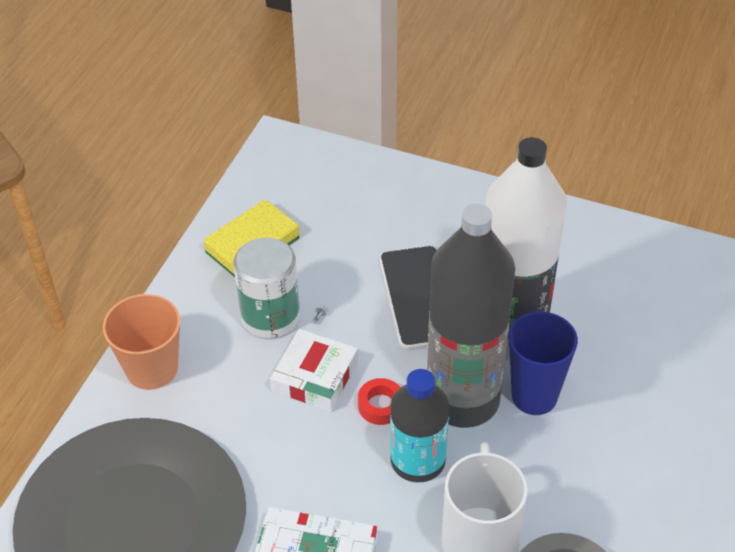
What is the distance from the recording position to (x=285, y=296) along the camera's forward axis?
1.51m

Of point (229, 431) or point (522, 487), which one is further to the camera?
point (229, 431)

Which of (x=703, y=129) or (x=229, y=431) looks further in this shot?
(x=703, y=129)

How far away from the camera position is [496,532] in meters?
1.28

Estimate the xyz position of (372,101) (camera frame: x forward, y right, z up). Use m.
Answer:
(2.641, 0.011, 0.363)

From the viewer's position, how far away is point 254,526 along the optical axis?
1.39 metres

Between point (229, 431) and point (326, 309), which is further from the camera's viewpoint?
point (326, 309)

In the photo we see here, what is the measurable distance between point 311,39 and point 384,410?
1289mm

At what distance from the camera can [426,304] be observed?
1585mm

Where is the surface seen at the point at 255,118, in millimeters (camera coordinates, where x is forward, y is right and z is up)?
(3114, -274, 387)

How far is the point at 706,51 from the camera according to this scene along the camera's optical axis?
10.711ft

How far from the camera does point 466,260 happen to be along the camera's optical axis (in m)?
1.28

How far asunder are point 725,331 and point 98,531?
0.78 meters

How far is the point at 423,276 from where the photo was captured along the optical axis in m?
1.62

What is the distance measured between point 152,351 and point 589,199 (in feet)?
5.51

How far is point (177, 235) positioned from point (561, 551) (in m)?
1.69

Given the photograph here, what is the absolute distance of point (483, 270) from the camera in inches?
50.69
